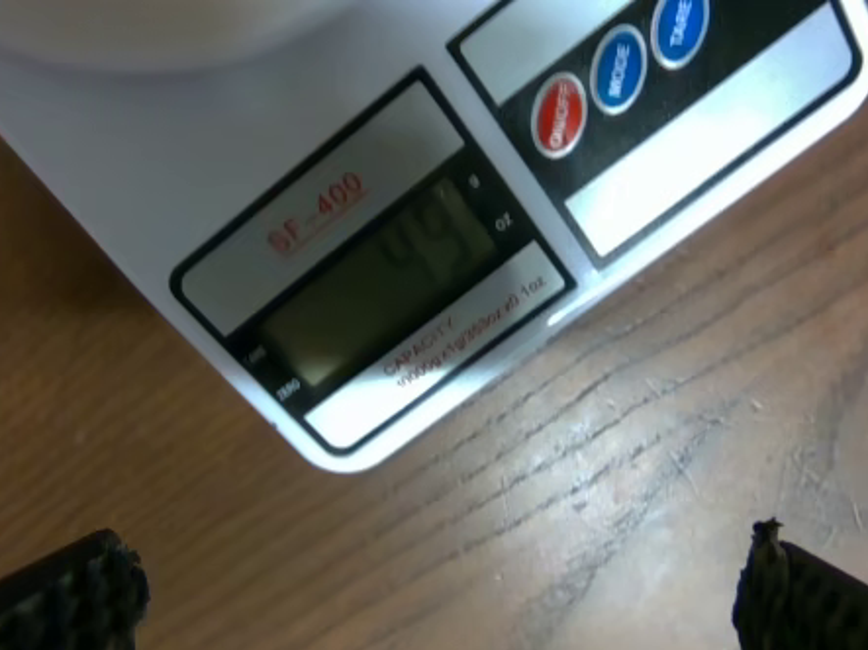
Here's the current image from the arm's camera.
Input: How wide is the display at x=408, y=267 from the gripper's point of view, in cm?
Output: 2.2 cm.
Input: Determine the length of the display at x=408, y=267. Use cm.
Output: 5.1 cm.
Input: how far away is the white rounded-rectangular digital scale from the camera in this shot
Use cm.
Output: 13.0 cm.
